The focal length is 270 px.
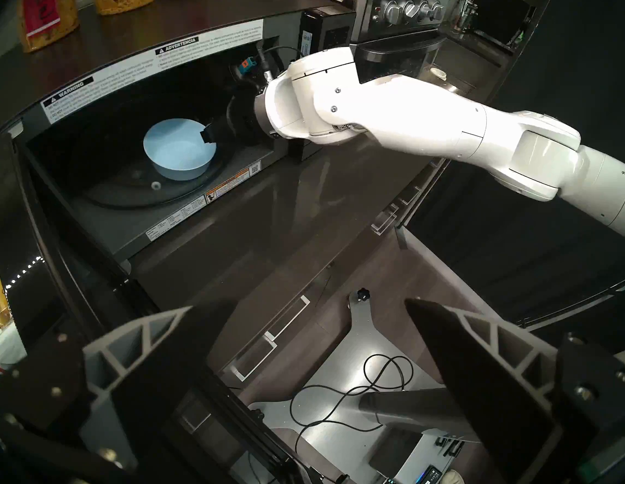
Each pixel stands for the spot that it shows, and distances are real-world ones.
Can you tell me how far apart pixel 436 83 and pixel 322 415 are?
1.402 meters

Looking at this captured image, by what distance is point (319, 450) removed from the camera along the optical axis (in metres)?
0.951

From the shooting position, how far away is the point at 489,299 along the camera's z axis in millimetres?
1357

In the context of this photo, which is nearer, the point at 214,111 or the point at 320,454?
the point at 214,111

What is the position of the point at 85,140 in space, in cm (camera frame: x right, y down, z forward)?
(-46.8, -20.6, 47.3)

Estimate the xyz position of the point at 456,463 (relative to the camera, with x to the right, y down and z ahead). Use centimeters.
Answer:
(65.3, 102.7, 103.0)

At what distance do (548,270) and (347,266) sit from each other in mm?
929

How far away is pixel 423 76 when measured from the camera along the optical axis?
96.6 cm

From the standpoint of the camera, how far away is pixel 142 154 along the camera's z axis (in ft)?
1.574

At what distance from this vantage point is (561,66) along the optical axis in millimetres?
566

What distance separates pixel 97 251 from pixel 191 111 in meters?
0.384

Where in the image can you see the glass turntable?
(124, 190)

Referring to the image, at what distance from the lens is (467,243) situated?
1.264 m

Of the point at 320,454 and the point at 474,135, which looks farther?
the point at 320,454

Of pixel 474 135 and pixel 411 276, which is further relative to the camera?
pixel 411 276

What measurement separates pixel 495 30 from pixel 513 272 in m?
1.558

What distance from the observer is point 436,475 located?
72.3 cm

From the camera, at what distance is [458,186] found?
112.3 centimetres
